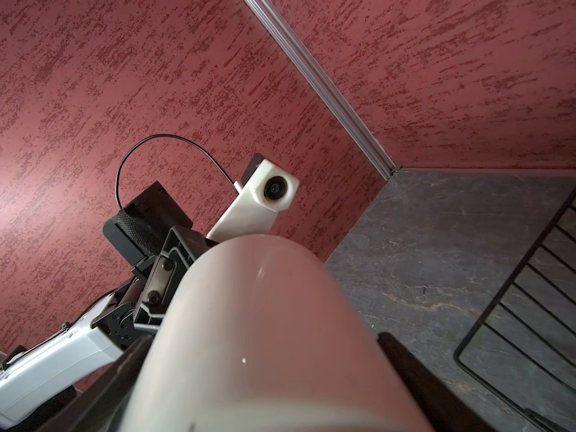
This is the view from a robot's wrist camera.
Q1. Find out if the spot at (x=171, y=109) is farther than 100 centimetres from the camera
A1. no

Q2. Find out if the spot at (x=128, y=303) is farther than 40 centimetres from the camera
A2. no

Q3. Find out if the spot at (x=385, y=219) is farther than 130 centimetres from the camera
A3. no

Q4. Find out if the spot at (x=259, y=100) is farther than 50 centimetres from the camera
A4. yes

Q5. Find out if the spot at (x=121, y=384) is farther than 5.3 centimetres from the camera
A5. yes

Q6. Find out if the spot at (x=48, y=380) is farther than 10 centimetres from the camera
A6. yes

